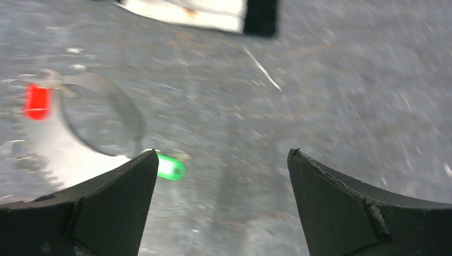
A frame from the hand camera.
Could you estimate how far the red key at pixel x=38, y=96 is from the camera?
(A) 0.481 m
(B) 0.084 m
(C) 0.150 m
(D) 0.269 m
(D)
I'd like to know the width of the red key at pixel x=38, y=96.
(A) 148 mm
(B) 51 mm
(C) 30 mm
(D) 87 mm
(C)
